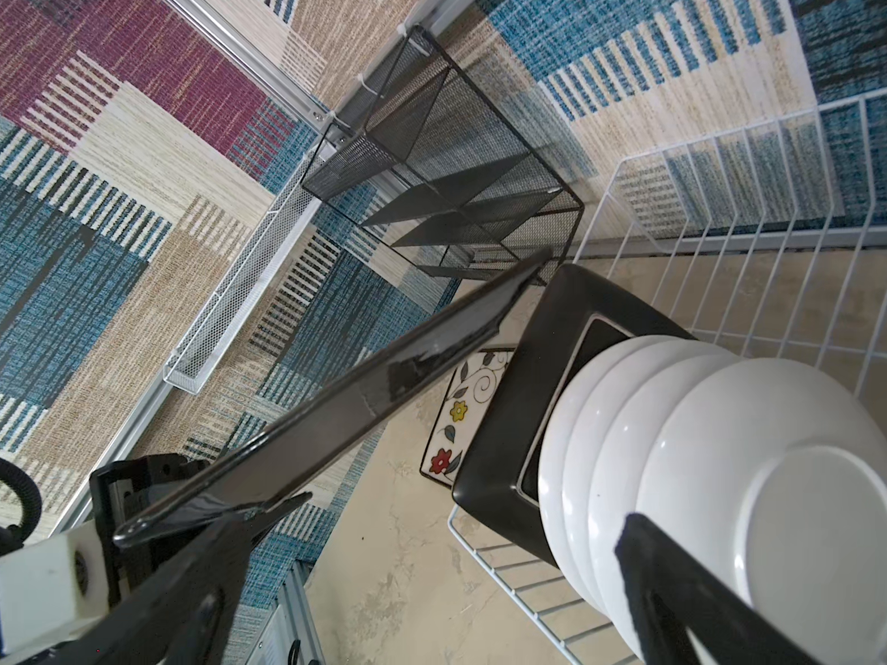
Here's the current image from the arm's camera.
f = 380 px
the round plate at pixel (770, 482) offset from the fingertips along pointing direction	2.9 inches
the round plate at pixel (770, 482) lateral side relative to the gripper	Right
